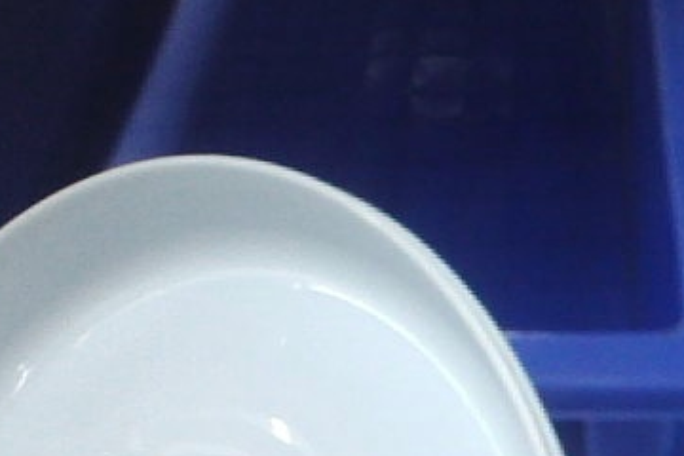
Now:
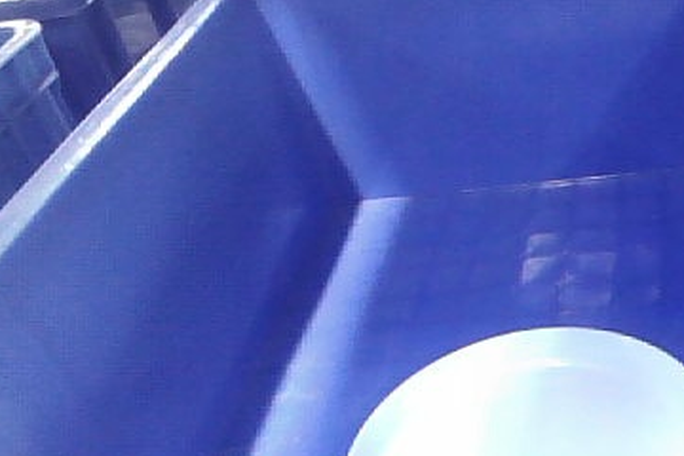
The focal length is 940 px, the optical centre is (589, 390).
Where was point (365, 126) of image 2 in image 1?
out of view
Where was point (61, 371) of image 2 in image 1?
out of view
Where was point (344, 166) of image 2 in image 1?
out of view
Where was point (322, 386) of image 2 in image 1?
hidden
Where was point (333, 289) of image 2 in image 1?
[152, 81]
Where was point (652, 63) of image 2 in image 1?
out of view
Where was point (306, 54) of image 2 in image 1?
out of view
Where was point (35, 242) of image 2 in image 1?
out of view
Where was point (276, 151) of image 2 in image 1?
out of view
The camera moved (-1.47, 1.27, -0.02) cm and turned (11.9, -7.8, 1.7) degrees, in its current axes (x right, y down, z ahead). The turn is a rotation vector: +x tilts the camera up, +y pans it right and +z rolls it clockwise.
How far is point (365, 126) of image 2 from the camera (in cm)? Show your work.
Match in image 1: out of view, so can't triangulate
Depth by eye ≈ 66.9 cm
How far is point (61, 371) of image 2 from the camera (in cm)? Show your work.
Match in image 1: out of view, so can't triangulate
Depth by eye ≈ 40.9 cm
